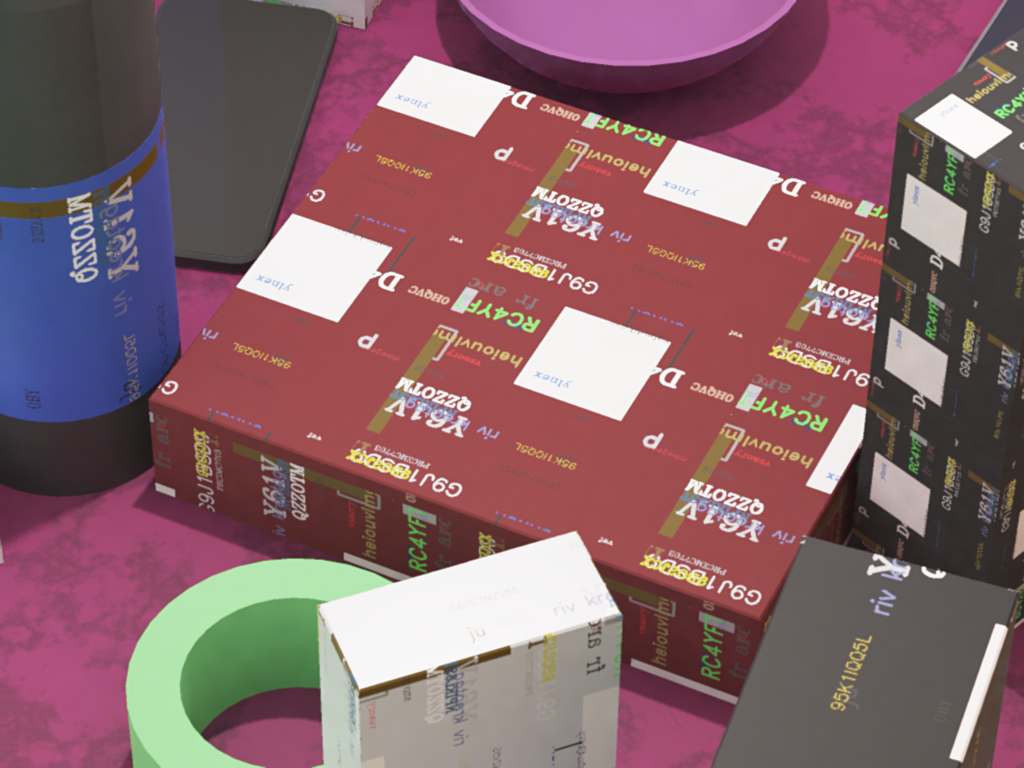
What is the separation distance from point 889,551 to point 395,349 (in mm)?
196

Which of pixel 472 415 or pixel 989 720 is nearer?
pixel 989 720

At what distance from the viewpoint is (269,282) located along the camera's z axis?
1.394 meters

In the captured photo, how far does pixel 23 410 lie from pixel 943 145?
0.364m

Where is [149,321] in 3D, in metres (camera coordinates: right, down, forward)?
(-0.131, -0.023, 1.346)

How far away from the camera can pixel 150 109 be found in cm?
128.8

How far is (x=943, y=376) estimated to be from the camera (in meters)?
1.258

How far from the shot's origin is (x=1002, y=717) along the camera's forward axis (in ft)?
4.311

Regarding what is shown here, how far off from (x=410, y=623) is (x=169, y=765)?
152 millimetres

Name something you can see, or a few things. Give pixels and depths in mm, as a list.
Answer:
- box (545,364): 1365 mm

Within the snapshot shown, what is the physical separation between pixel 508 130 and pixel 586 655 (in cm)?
37.4

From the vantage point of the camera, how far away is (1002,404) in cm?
124.1

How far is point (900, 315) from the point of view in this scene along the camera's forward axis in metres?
1.258

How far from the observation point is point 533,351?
1.370 meters

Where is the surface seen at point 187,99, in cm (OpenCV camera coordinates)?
(-13.3, -11.7, 153.0)

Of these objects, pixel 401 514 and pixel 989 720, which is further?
pixel 401 514

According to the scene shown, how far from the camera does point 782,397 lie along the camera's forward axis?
1.354 metres
